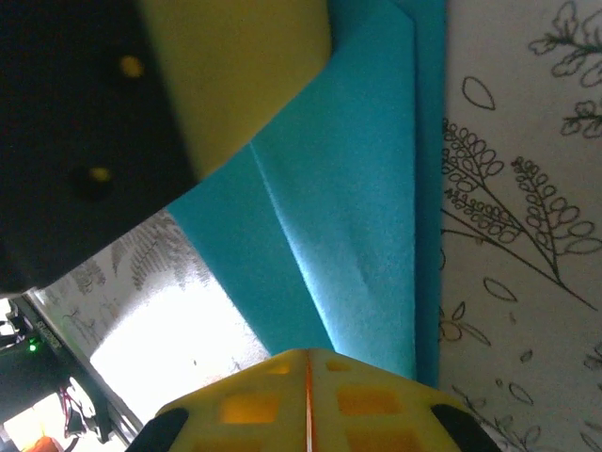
lens-to-pixel column 168, row 410 distance: 63 millimeters.
distance between pixel column 373, row 40 and pixel column 140, row 411: 284 millimeters.
distance pixel column 168, row 410 to pixel column 9, row 334: 442 millimeters.
range to pixel column 373, row 40: 69 millimeters.
pixel column 9, row 334 camera depth: 387 millimeters.
